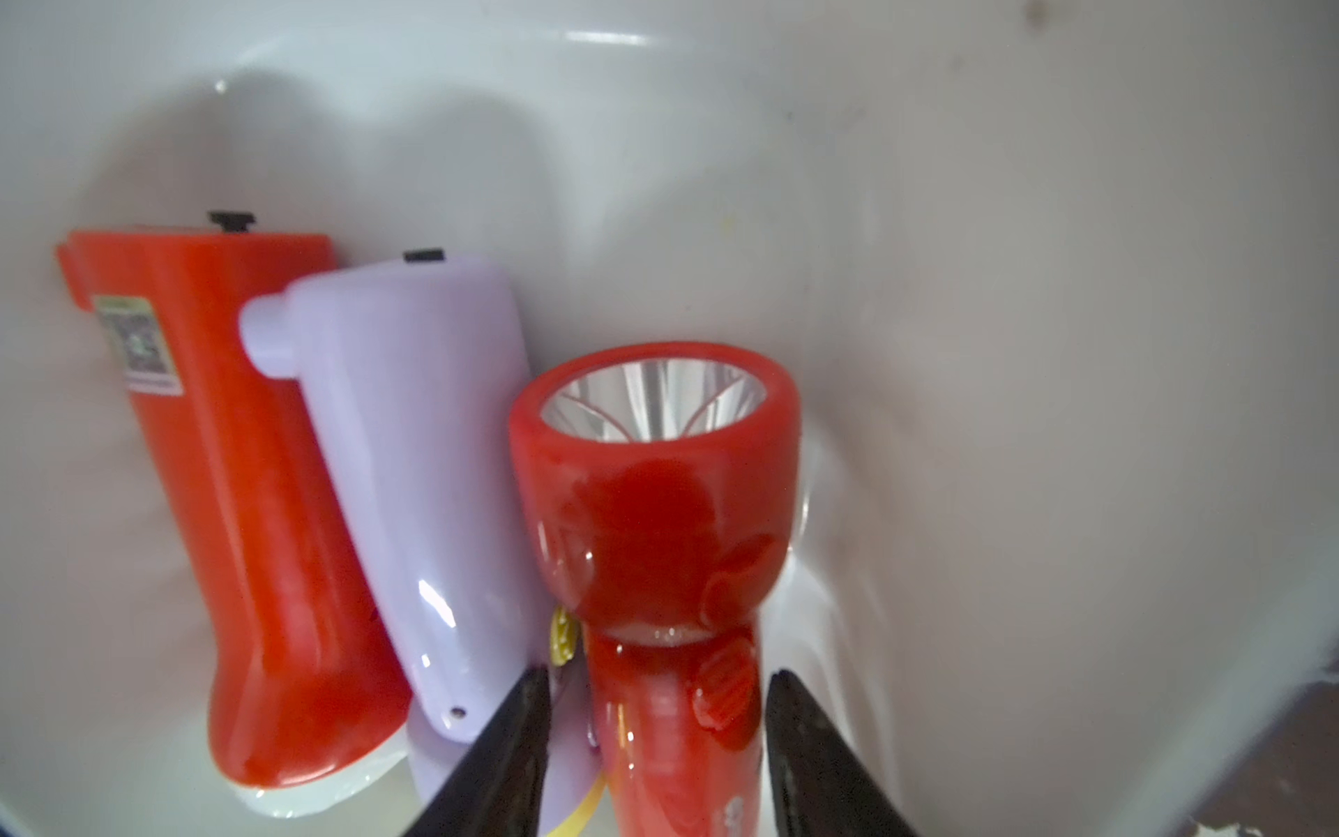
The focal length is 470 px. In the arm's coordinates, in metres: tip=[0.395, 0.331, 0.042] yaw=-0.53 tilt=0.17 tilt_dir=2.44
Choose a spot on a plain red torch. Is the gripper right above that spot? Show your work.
Plain red torch: at (657, 594)
Spot straight below the gripper: (657, 689)
Offset right in the picture ≈ 0.002 m
Offset up in the picture ≈ 0.037 m
Picture right, in the arm's axes = (cos(yaw), sin(yaw)) = (cos(-0.53), sin(-0.53)) = (0.863, -0.506)
Picture up, in the arm's axes = (-sin(yaw), cos(yaw)) = (0.506, 0.863)
Move = offset right × picture right + offset up × picture up = 0.002 × (0.863, -0.506) + 0.037 × (0.506, 0.863) = (0.020, 0.031) m
New position = tip + move = (0.395, 0.331) + (0.020, 0.031) = (0.415, 0.362) m
Distance to move = √(0.020² + 0.031²) = 0.037 m
Lined up (within 0.02 m)? 0.037 ≥ 0.02, so no
